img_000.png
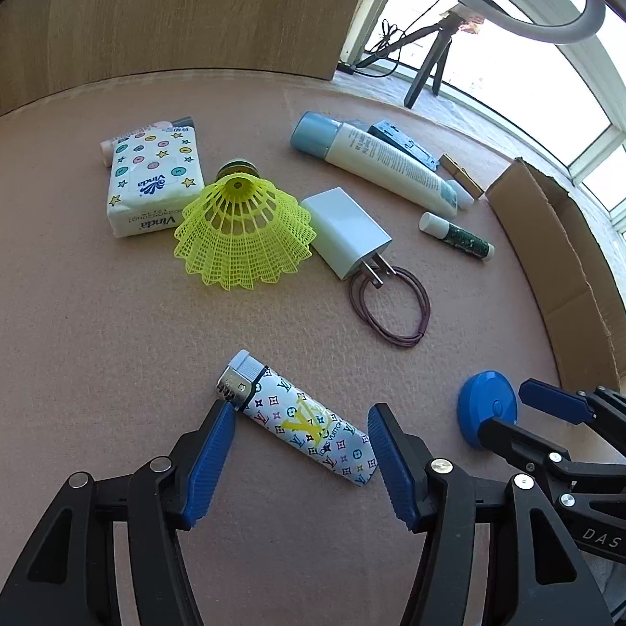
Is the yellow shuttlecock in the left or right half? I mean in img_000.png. left
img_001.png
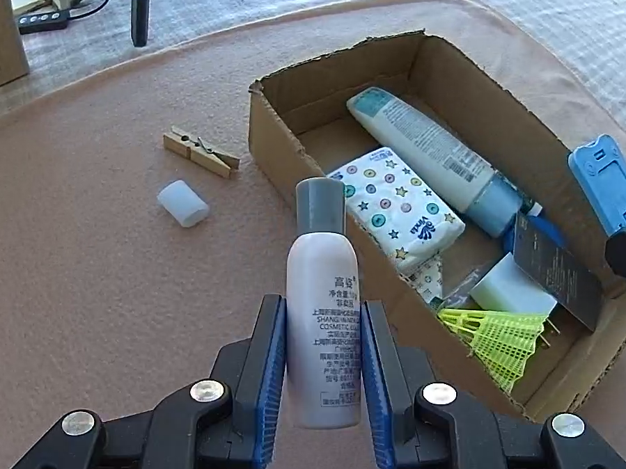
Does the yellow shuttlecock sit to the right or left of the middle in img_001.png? right
